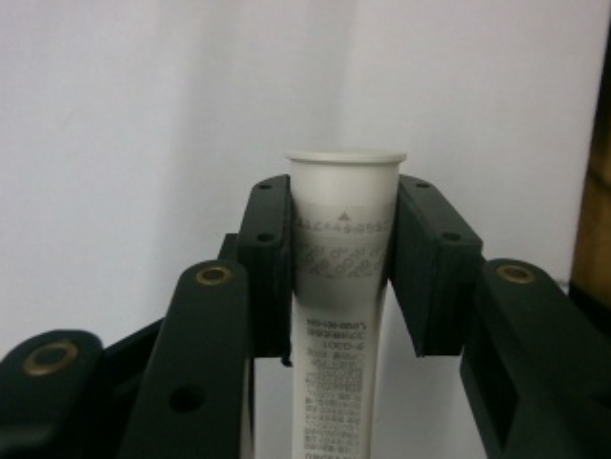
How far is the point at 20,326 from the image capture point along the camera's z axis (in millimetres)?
189

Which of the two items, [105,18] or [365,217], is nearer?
[365,217]

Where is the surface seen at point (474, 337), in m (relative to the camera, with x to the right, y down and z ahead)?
(0.031, 0.020, 0.075)

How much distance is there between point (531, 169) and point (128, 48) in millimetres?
178

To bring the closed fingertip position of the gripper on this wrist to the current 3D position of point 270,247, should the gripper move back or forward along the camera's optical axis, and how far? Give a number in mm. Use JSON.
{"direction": "back", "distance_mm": 37}

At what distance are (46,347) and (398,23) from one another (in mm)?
164

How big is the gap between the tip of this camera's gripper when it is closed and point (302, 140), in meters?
0.072

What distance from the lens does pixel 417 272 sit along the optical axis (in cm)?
8.2

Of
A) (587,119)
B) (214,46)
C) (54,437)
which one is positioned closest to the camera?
(54,437)

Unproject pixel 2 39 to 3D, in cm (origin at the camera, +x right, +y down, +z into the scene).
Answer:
(-14.5, -9.1, 20.0)

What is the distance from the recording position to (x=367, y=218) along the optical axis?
0.271 feet

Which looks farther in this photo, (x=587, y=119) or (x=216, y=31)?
(x=216, y=31)

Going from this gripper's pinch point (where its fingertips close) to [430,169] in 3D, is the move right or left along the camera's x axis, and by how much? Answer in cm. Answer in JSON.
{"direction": "right", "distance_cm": 3.7}

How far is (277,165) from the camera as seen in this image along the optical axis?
171mm

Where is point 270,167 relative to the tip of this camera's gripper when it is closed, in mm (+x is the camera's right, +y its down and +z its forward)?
(-26, -28, 61)

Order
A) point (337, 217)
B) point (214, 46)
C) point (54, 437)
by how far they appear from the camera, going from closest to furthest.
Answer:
point (54, 437) < point (337, 217) < point (214, 46)

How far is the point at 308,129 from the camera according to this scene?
170 mm

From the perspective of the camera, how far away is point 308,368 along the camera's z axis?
9.5 centimetres

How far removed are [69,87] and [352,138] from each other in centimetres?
13.3

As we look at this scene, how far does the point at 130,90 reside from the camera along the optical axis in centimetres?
18.6

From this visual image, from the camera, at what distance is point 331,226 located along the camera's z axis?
0.269 feet

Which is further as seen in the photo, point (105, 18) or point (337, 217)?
point (105, 18)

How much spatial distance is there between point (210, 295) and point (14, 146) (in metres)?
0.183

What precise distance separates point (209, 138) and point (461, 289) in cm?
13.3

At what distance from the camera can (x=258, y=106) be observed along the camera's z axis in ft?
0.573

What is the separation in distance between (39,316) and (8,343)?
0.020 metres

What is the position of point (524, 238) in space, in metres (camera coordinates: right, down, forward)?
(0.082, 0.003, 0.154)
